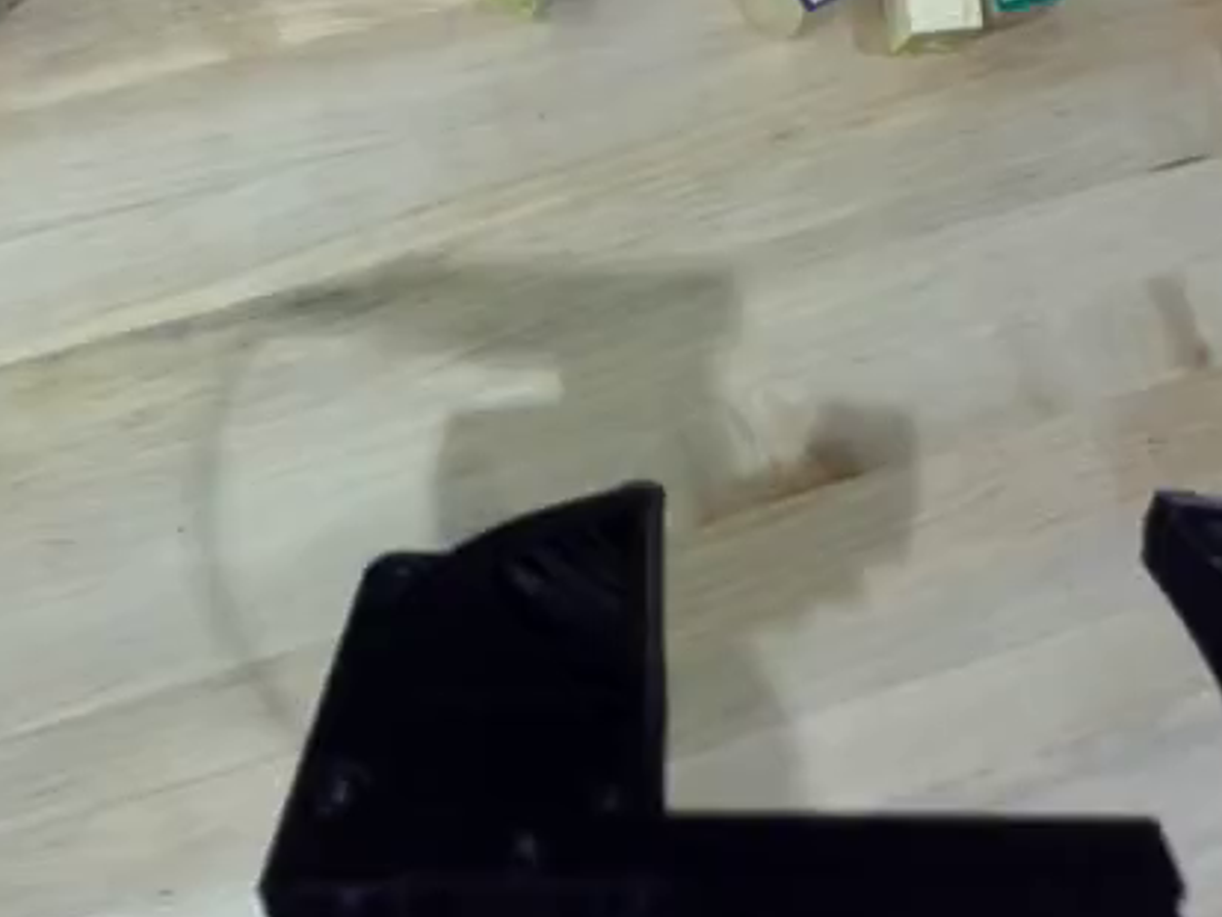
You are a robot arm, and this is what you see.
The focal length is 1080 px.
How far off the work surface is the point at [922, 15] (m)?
Its height is 0.030 m.

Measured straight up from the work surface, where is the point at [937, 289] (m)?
It's 0.000 m up.

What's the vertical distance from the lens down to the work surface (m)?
The camera is at 0.445 m.

